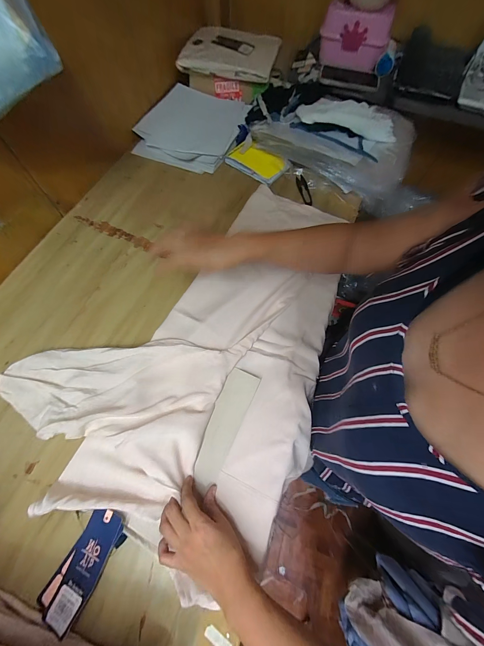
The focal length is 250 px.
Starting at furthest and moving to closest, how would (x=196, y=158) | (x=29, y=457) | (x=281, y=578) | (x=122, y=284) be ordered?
(x=281, y=578) → (x=196, y=158) → (x=122, y=284) → (x=29, y=457)

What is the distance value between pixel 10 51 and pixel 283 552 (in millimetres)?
1460

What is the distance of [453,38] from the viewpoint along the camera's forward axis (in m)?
0.646

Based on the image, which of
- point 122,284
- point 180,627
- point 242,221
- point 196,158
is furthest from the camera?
point 196,158

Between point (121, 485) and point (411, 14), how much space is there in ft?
3.907

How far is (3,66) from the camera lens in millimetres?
276

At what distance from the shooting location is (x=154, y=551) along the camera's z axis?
1.055 feet

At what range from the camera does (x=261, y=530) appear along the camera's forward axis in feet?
1.099

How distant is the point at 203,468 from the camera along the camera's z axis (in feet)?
1.193

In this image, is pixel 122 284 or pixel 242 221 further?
pixel 242 221

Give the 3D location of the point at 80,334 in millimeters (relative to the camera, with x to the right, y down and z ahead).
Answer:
(-285, 20, 444)

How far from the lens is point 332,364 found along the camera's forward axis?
1.351 ft

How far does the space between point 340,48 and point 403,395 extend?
0.909 meters

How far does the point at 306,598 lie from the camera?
3.166 feet

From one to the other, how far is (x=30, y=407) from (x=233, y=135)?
2.420 ft

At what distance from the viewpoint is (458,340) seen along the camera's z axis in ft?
0.606

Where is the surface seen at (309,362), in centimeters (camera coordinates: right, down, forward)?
(11.6, 6.9, 43.4)

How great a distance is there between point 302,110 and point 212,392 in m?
0.710

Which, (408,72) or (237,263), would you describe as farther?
(408,72)

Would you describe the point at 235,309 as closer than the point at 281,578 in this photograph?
Yes

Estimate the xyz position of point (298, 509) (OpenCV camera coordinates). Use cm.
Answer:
(23.9, 78.7, 106.0)

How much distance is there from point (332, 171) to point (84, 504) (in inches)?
30.23

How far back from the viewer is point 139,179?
0.599m
